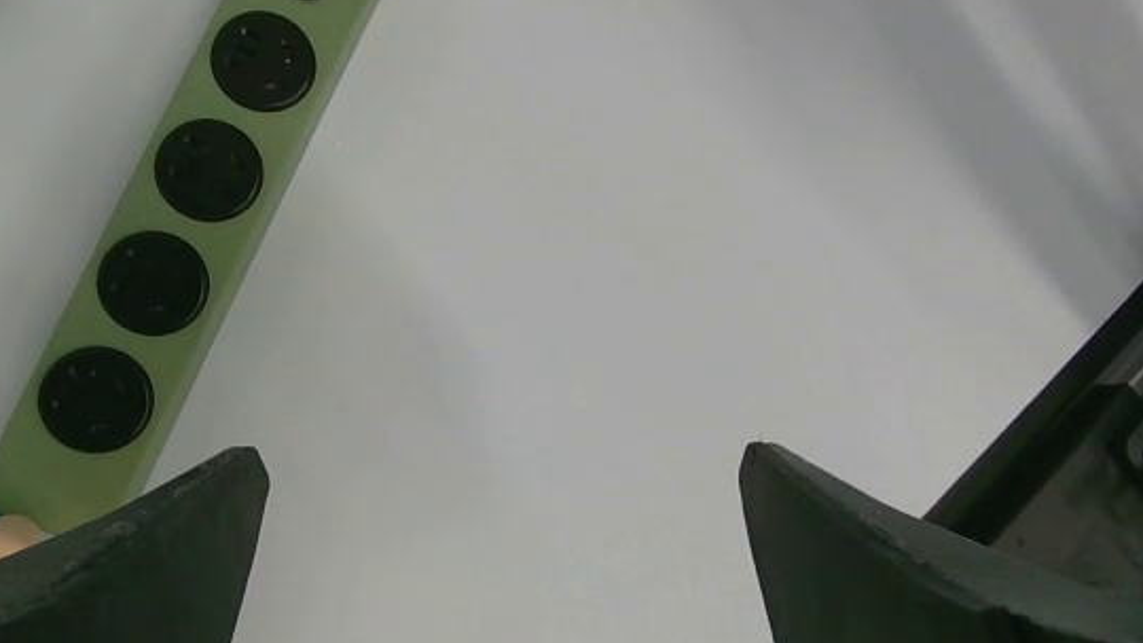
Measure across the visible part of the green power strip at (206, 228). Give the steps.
True size ≈ 4.9 cm
Opposite edges: (125, 189), (254, 252)
Apparent size = √((254 − 125)² + (252 − 189)²) = 144 px
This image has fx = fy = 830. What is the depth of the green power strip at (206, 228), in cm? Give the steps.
Depth = focal length × true size / apparent size = 830 × 4.9 / 144 = 28.2 cm
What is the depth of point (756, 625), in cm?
37.4
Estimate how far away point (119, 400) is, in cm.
29.0
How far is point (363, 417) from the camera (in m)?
0.334
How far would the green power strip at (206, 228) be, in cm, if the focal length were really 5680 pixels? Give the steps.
Depth = focal length × true size / apparent size = 5680 × 4.9 / 144 = 193.3 cm
